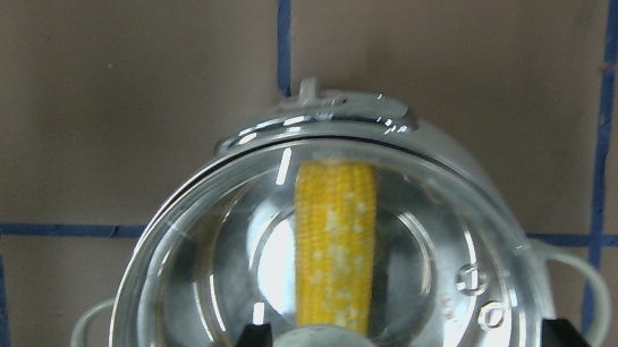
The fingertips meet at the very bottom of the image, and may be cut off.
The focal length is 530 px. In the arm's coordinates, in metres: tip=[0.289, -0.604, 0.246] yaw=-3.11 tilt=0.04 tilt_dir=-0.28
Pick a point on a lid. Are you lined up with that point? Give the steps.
Lid: at (361, 235)
Where the gripper would land: (395, 204)
Error right in the picture ≈ -0.021 m
Error up in the picture ≈ -0.010 m
Picture right, in the arm's axes = (cos(yaw), sin(yaw)) = (cos(-3.11), sin(-3.11)) = (-1.000, -0.032)
Picture up, in the arm's axes = (-sin(yaw), cos(yaw)) = (0.032, -1.000)
Move = error right * picture right + error up * picture up = -0.021 * (-1.000, -0.032) + (-0.010) * (0.032, -1.000) = (0.021, 0.011) m
Goal = tip + move = (0.289, -0.604) + (0.021, 0.011) = (0.310, -0.593) m
Length of the move = sqrt(0.021^2 + 0.011^2) = 0.024 m
Lined up (within 0.02 m)? 0.024 >= 0.02, so no
